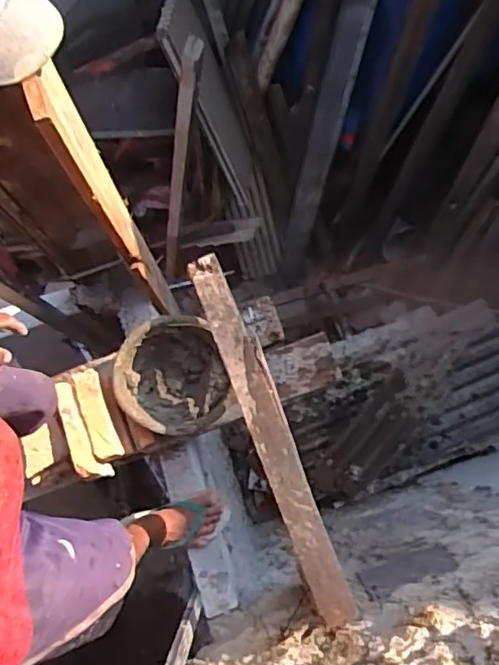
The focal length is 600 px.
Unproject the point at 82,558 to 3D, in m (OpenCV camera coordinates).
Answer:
(-0.220, 0.298, 0.779)

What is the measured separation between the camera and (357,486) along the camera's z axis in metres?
2.537

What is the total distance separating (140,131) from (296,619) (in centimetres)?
187.8

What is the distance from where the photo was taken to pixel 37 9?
0.688 meters

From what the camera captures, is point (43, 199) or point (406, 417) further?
point (406, 417)

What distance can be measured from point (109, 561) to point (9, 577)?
255 mm

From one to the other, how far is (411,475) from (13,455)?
2292 millimetres

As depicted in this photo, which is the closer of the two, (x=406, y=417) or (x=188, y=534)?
(x=188, y=534)

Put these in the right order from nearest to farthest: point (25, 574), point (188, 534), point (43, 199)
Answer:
point (25, 574)
point (43, 199)
point (188, 534)

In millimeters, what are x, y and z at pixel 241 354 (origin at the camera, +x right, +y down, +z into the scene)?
(-14, 42, 1075)

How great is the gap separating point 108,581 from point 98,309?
0.768 meters

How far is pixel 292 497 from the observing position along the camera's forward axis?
0.982m

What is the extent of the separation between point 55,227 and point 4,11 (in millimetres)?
545

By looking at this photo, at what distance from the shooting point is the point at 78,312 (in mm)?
1492

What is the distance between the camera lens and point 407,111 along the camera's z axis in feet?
8.711

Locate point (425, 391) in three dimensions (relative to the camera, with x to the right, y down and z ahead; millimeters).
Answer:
(763, 257, 2594)

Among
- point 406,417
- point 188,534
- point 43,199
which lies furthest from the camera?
point 406,417

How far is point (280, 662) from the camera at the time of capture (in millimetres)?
940

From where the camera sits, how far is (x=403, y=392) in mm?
2618

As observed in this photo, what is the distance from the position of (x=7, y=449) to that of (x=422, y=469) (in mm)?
2315

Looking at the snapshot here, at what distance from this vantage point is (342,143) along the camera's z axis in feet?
9.088

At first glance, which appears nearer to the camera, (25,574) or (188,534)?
(25,574)

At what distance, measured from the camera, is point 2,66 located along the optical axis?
0.666 meters
